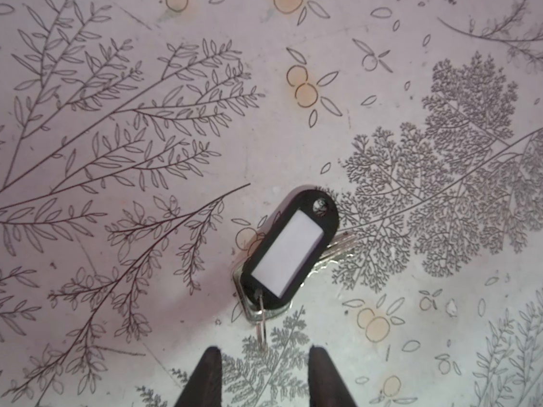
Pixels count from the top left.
Width of the black-rimmed oval tag greater than 0.05m? Reply YES or NO. NO.
For this image, determine the depth of the black-rimmed oval tag. Answer in meters. Just the number. 0.123
Check the length of the black-rimmed oval tag. Answer in meters. Just the number. 0.049
